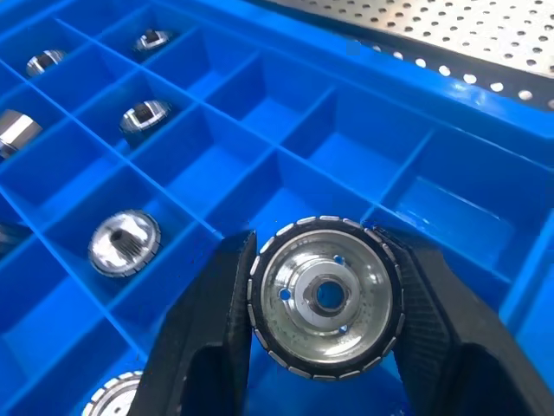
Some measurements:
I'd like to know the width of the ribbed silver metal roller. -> 3.7 cm.
